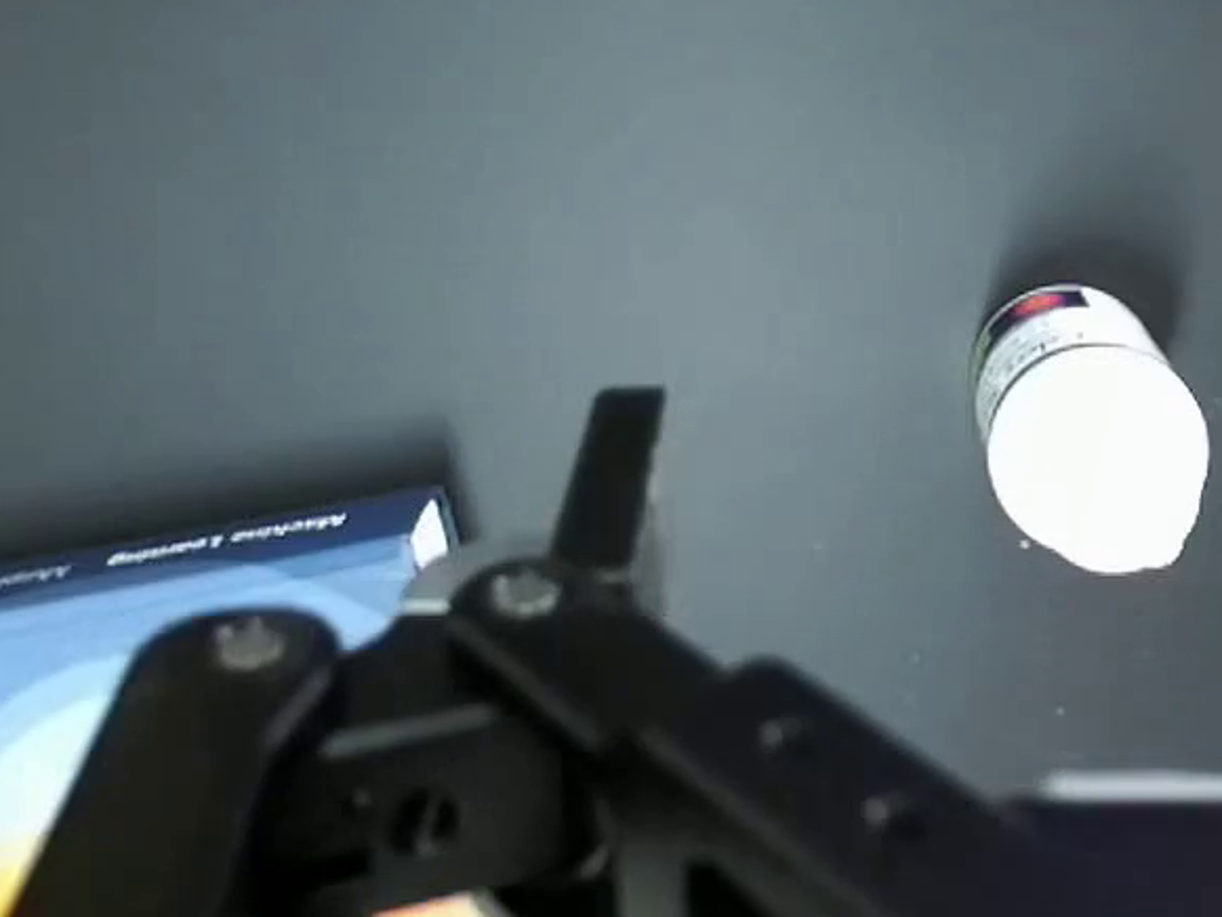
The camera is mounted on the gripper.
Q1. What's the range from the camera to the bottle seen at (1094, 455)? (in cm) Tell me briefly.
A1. It's roughly 37.4 cm from the lens.

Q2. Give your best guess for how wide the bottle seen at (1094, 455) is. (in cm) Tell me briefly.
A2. Around 5.4 cm across.

